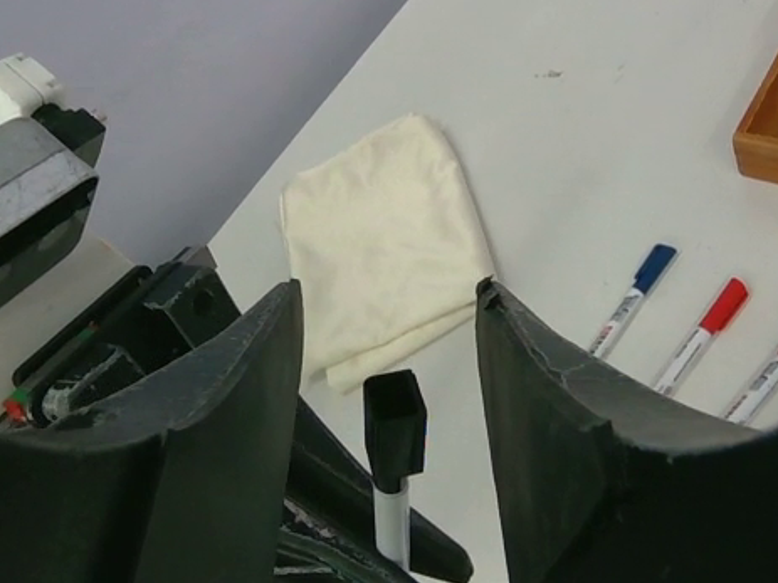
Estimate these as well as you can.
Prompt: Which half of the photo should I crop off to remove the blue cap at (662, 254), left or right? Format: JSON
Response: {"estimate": "right"}

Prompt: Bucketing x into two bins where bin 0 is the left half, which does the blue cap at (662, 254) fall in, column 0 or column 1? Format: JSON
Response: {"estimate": "column 1"}

